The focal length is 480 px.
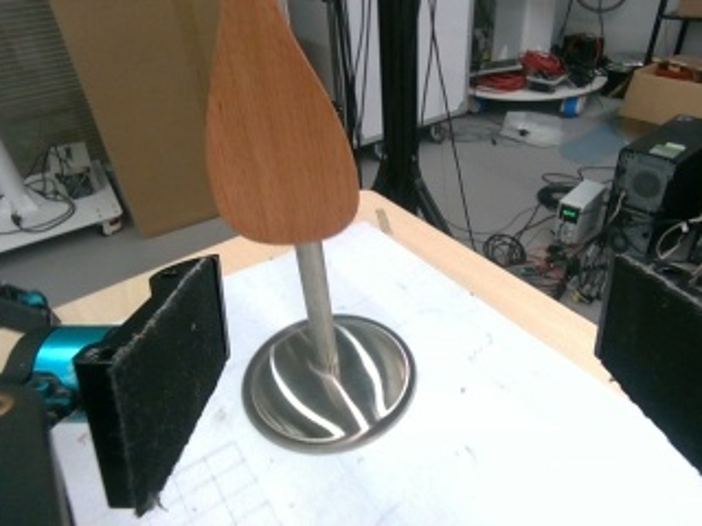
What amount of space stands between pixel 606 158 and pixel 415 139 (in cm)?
128.3

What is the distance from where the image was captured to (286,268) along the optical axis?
54.8 centimetres

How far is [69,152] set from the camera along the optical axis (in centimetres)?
210.2

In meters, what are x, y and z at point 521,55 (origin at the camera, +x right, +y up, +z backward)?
(0.992, 1.210, -2.744)

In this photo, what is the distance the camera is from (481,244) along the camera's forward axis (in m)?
1.712

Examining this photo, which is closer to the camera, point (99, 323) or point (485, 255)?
point (99, 323)

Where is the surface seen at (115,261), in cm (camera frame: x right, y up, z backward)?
(-85.4, 0.4, -174.3)

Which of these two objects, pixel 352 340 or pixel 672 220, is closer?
pixel 352 340

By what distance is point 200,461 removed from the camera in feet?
1.165

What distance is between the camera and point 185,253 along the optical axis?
5.782 feet

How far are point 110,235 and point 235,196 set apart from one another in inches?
73.77

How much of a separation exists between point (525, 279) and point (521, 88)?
160.3cm

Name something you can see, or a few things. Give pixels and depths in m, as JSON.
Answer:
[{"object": "spatula blade", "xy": [275, 132], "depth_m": 0.226}]

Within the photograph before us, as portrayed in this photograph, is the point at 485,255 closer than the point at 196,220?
Yes

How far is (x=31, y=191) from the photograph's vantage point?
2.016 meters

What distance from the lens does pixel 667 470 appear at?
1.045ft

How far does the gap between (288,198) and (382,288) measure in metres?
0.274

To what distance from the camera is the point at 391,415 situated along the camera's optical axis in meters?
0.370
